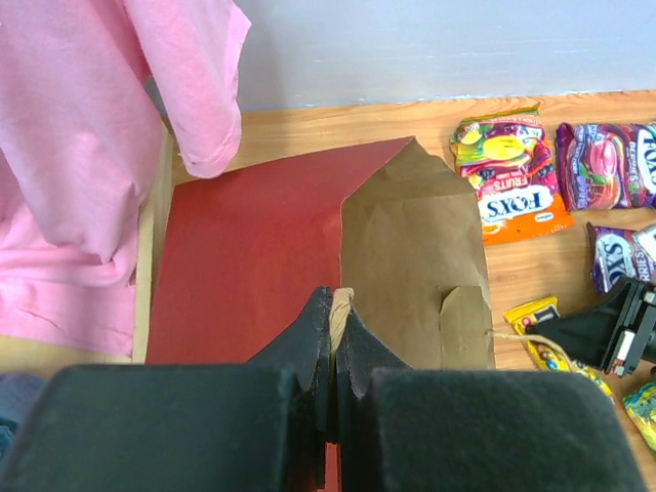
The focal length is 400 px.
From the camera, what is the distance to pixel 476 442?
0.031 m

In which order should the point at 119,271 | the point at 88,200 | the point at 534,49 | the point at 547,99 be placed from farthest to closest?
1. the point at 547,99
2. the point at 534,49
3. the point at 119,271
4. the point at 88,200

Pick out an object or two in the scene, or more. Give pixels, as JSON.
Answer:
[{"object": "paper bag", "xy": [411, 246]}]

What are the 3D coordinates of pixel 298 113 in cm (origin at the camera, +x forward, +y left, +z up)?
(54.6, 4.9, 18.6)

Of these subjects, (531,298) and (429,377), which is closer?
(429,377)

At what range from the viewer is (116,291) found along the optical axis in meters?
0.450

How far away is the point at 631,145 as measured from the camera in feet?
1.720

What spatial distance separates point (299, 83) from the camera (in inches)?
19.87

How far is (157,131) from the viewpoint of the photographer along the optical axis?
33.0cm

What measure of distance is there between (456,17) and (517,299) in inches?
13.08

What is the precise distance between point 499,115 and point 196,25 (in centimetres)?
40.9

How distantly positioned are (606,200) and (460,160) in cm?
19.4

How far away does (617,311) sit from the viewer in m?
0.405

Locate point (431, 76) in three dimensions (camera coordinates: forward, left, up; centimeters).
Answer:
(51.5, -12.5, 22.4)

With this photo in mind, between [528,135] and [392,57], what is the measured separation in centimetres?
20.1

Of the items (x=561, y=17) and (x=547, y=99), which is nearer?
(x=561, y=17)

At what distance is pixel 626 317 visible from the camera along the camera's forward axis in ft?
1.294

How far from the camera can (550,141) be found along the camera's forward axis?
555 mm
